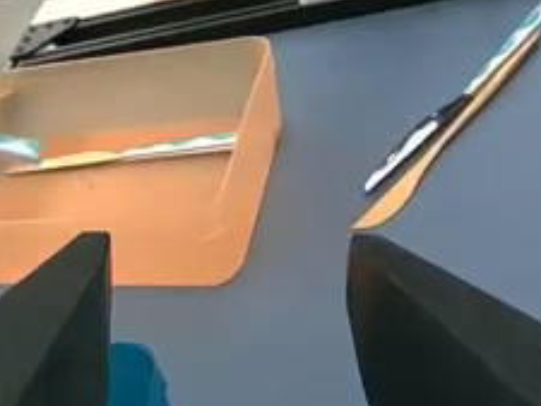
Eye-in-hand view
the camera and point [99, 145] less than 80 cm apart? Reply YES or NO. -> YES
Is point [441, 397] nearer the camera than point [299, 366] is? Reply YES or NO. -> YES
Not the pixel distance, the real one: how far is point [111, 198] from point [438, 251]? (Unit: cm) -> 23.9 cm
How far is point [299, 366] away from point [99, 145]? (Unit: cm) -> 28.1 cm
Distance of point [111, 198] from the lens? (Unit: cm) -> 56.9 cm
